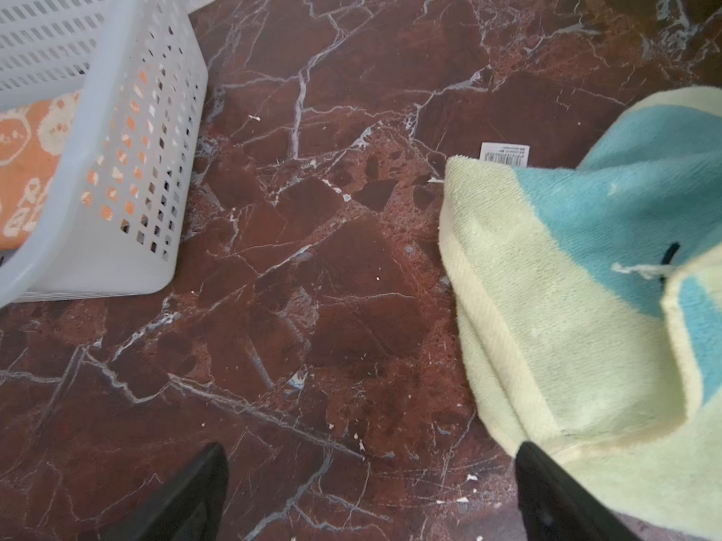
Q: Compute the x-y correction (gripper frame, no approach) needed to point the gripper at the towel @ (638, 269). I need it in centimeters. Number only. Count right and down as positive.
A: [12.1, -2.8]
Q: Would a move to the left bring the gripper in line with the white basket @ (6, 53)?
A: Yes.
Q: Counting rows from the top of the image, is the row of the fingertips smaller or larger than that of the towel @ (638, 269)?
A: Larger.
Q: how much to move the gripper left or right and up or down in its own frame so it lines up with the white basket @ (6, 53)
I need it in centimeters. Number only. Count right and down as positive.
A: [-31.4, -13.0]
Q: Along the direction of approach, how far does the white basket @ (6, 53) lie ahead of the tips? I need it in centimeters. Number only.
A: 27.3
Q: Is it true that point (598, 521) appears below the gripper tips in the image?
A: Yes.
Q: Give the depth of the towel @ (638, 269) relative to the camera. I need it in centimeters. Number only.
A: 14.2
